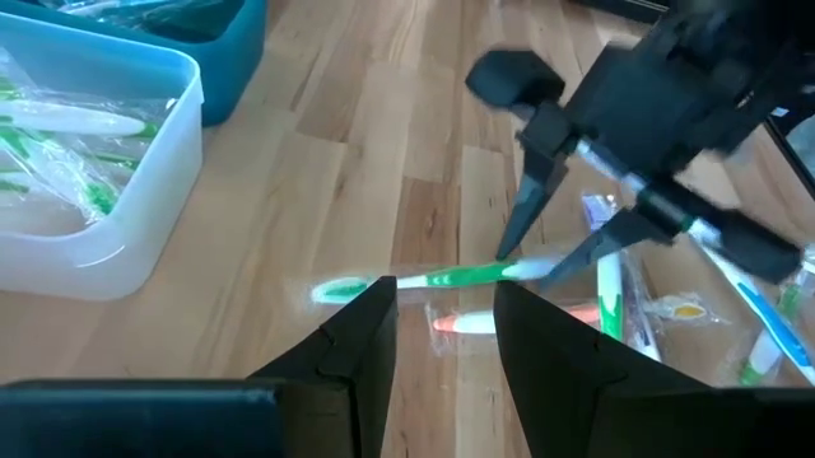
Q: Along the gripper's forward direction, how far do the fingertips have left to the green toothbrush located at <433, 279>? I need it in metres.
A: Approx. 0.134m.
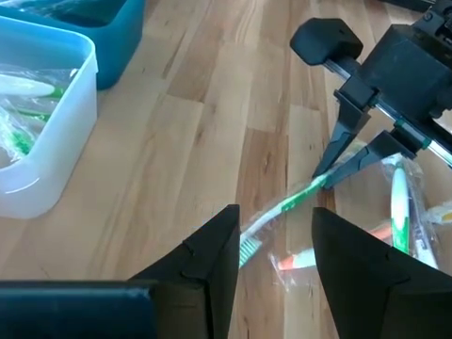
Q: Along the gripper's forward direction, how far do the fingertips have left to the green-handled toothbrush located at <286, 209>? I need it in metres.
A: Approx. 0.136m.
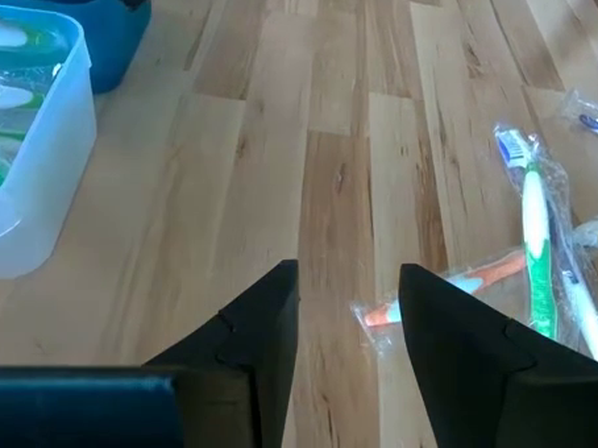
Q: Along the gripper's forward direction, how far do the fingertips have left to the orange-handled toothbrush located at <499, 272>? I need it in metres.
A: Approx. 0.131m.
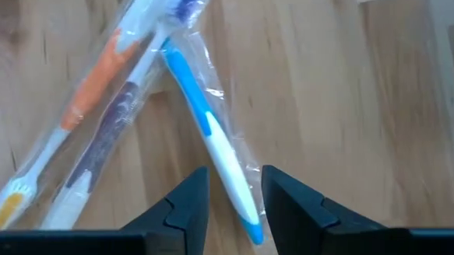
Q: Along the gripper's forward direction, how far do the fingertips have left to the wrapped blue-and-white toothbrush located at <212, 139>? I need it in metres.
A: Approx. 0.019m.
